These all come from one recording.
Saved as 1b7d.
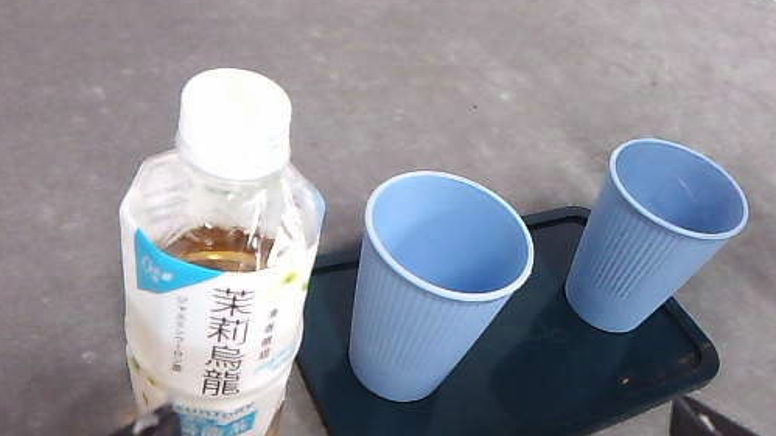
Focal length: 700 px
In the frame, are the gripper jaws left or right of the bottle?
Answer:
right
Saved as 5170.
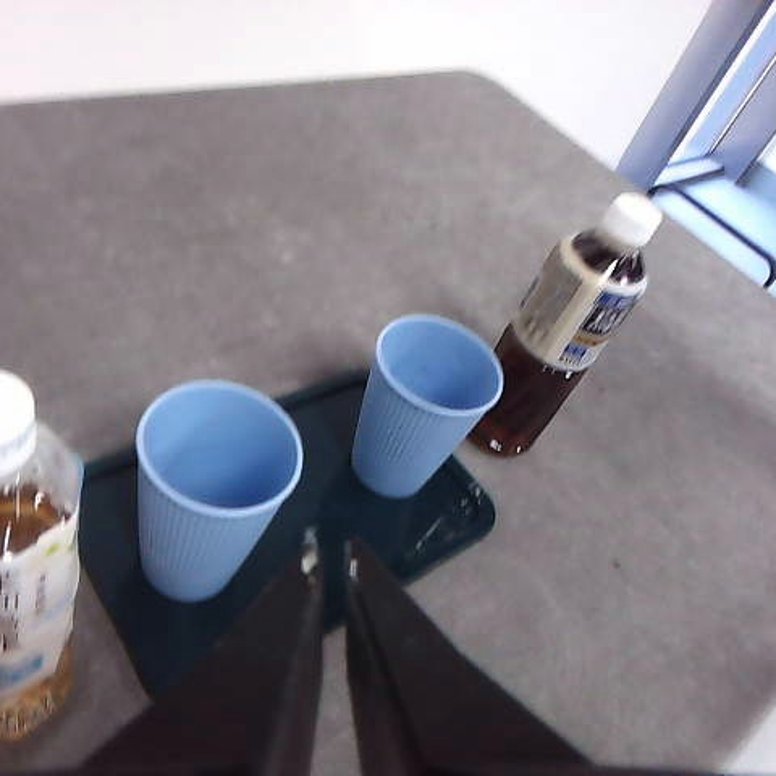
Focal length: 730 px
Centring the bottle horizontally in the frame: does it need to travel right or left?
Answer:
left
